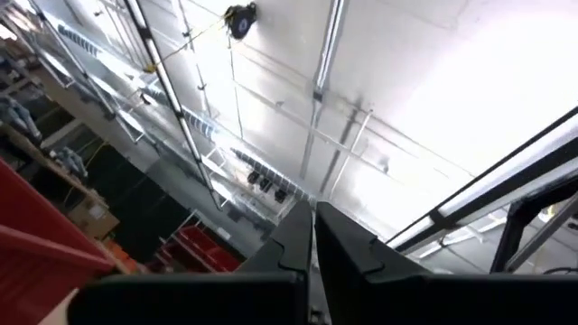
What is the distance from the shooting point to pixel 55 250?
0.41 m

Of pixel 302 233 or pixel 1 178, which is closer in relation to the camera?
pixel 302 233

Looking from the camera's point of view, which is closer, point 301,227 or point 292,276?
point 292,276

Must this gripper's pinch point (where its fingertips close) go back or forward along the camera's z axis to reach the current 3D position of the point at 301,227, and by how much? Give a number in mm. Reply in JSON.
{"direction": "back", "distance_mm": 29}

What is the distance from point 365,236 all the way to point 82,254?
56.3 cm

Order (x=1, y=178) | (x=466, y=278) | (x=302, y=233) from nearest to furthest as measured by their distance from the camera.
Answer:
(x=466, y=278), (x=302, y=233), (x=1, y=178)

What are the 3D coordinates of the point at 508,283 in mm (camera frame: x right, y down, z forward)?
(27, 14, 36)

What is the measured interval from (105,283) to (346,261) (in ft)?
0.16

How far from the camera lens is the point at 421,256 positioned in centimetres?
360.6

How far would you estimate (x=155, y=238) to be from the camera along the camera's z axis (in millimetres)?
4362

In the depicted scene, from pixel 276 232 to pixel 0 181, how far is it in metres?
0.76

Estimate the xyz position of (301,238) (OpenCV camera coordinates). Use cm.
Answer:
(0.3, 1.9, 7.4)

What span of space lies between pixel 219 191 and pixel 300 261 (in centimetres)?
554.9

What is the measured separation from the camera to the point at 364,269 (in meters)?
0.06

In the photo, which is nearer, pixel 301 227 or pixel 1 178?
pixel 301 227

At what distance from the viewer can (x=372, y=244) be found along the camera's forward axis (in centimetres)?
7.1

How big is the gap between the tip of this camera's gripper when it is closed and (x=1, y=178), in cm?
75.0

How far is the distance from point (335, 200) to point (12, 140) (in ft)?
12.28

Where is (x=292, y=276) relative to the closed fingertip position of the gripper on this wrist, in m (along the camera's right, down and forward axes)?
(-0.010, -0.005, -0.073)

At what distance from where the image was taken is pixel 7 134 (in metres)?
3.00

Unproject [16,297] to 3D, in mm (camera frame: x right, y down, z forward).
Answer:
(-392, 188, 414)

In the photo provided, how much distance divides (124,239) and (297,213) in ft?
15.95

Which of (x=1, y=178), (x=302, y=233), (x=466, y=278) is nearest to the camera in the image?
(x=466, y=278)

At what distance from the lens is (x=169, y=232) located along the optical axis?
4502mm

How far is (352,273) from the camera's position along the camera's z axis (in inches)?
2.54

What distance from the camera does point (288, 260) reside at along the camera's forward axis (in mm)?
63
